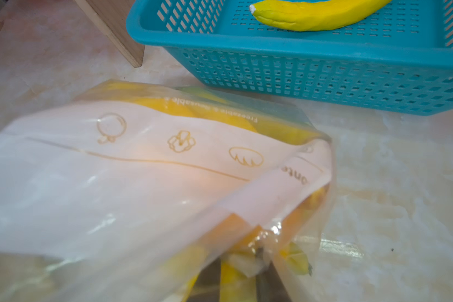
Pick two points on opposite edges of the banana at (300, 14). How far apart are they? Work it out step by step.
Physical span ≈ 16.1 cm
Endpoints: (255, 17), (378, 9)
Span in the image = √((378 − 255)² + (17 − 9)²) = 123 px
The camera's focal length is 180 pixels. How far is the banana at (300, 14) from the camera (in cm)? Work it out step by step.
Depth = focal length × physical span ÷ span in the image = 180 × 16.1 ÷ 123 = 23.6 cm
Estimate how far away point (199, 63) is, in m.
0.206
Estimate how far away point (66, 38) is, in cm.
37.4
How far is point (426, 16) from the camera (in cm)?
23.8
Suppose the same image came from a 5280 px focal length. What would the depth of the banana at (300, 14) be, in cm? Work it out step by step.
Depth = focal length × physical span ÷ span in the image = 5280 × 16.1 ÷ 123 = 691.1 cm
